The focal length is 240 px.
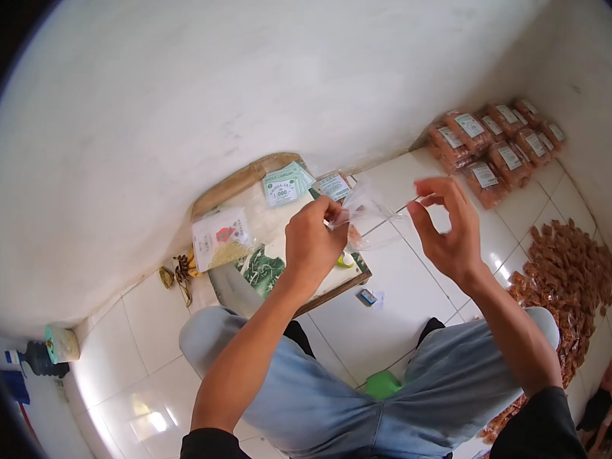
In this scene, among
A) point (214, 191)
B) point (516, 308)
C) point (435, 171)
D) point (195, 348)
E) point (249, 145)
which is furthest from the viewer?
point (435, 171)

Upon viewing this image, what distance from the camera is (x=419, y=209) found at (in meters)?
0.242

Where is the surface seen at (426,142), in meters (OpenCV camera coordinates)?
(0.462, -0.347, 0.785)

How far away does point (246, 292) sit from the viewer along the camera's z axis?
1.944ft

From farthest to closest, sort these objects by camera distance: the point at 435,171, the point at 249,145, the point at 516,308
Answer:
the point at 435,171 → the point at 249,145 → the point at 516,308

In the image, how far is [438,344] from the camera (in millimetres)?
483

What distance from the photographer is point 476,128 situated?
0.639 meters

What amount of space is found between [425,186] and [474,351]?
0.317 m

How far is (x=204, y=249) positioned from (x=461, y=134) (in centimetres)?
94.3

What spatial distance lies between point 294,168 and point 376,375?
2.223 ft

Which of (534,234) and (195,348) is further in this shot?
(534,234)

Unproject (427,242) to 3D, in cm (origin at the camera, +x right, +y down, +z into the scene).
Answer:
(13.5, 1.4, 23.7)

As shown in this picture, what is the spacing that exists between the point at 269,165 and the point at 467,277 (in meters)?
0.571

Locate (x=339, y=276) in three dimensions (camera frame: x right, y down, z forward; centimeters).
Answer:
(8.0, 11.4, 56.2)

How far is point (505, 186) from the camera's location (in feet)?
2.134

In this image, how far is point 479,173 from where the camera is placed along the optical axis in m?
0.697

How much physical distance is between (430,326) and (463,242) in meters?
0.518

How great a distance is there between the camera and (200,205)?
64.9cm

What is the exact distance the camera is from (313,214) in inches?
11.82

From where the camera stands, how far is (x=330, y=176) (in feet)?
2.684

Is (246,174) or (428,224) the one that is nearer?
(428,224)

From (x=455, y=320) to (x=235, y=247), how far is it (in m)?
0.714

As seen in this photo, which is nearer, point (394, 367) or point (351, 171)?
point (394, 367)
